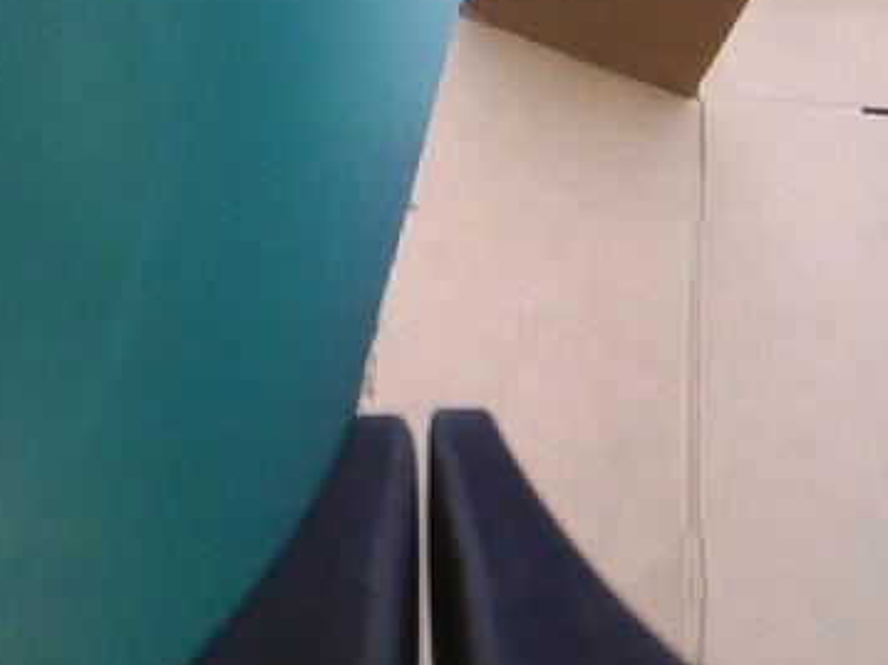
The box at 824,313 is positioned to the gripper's right.
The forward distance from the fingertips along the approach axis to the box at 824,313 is 0.245 m.
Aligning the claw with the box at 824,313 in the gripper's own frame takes 0.131 m to the right and 0.105 m down.
